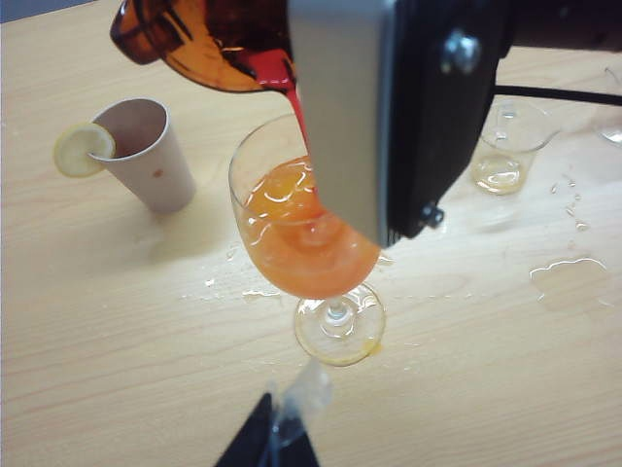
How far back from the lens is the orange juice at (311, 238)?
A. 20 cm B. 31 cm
A
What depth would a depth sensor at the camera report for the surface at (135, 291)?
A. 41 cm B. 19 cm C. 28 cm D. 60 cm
A
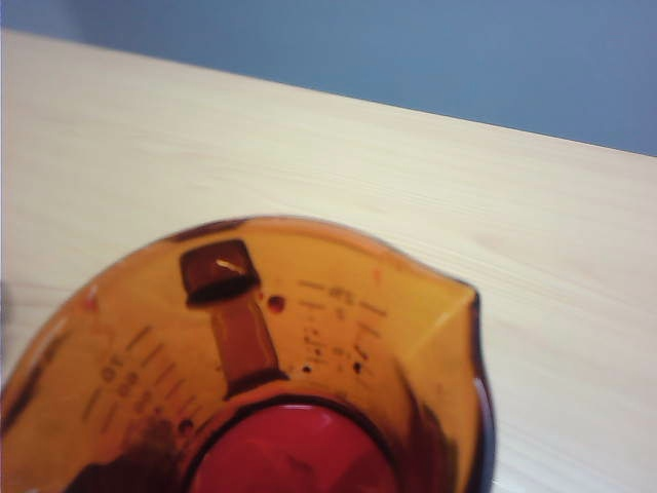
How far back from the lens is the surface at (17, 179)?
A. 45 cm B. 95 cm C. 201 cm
A
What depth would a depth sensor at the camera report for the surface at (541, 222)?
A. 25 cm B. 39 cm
B
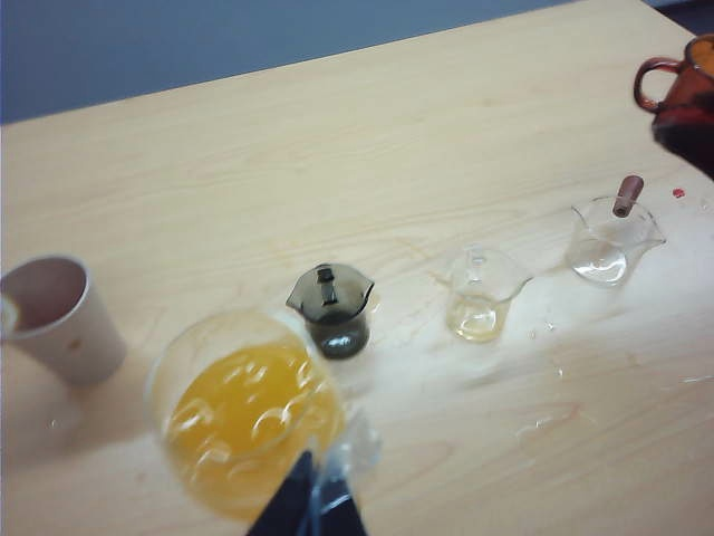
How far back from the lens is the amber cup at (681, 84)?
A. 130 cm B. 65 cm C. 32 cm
C
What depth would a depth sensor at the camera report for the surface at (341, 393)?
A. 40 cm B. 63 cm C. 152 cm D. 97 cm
A
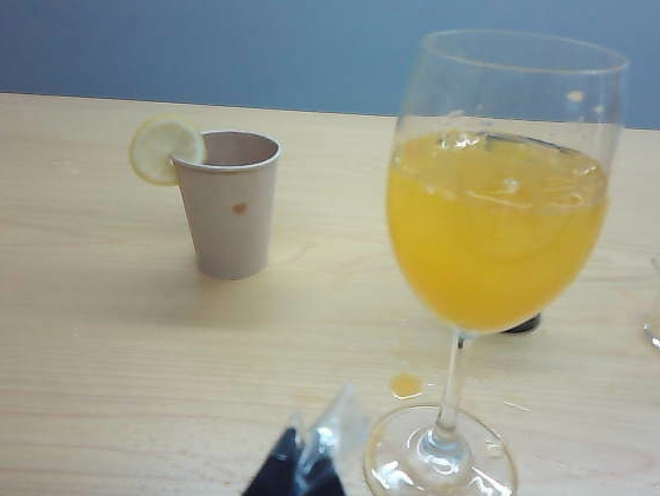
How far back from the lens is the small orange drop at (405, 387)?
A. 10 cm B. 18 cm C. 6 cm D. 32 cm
D
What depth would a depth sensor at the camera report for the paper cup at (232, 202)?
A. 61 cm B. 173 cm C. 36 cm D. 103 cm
C
